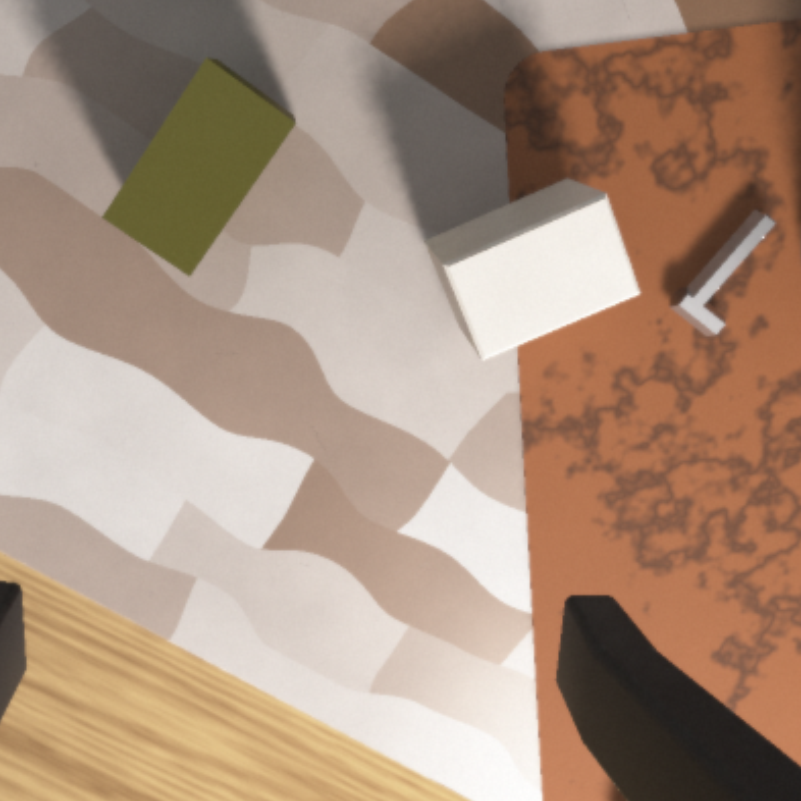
**Question:** Is the block @ 200,166 positioned to the left or right of the gripper in this frame? Reply in plain English.
**Answer:** Left, that's it.

**Question:** Is the block @ 532,265 positioned to the left or right of the gripper in this frame? Reply in plain English.
**Answer:** Right, that's it.

**Question:** Is the hex key positioned to the left or right of the gripper in this frame? Reply in plain English.
**Answer:** Right, that's it.

**Question:** Is the surface at 502,734 positioned to the left or right of the gripper in this frame? Reply in plain English.
**Answer:** Right, that's it.

